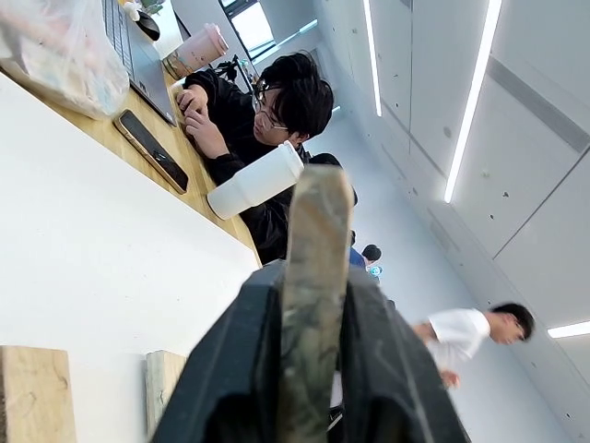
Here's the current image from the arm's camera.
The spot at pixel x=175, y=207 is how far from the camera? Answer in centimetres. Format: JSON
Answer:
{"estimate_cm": 43.8}
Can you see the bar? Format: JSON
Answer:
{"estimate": true}
